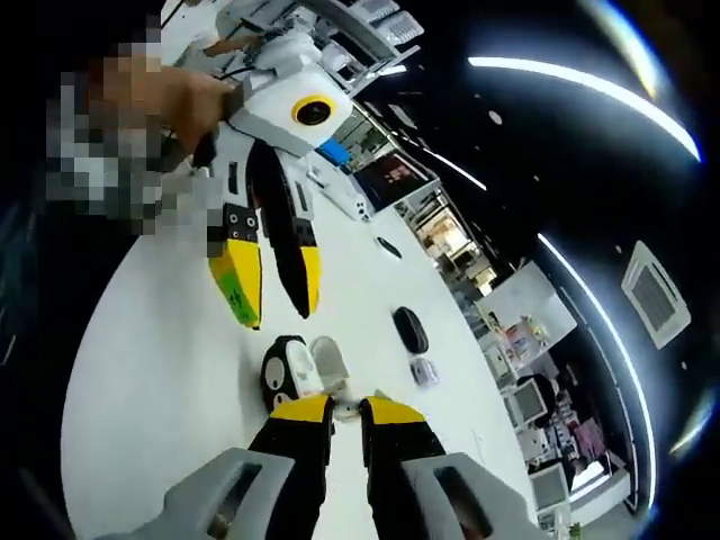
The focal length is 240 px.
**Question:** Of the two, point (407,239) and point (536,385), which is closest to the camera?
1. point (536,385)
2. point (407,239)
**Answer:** 2

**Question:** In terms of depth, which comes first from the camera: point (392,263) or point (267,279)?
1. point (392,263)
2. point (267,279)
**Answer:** 2

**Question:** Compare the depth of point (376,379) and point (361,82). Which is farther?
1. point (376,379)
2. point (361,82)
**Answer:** 2

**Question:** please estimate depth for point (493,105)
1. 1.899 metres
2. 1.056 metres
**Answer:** 1

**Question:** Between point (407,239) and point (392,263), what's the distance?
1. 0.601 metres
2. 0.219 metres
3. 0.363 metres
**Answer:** 1

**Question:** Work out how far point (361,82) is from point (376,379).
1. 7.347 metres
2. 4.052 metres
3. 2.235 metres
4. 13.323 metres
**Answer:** 3

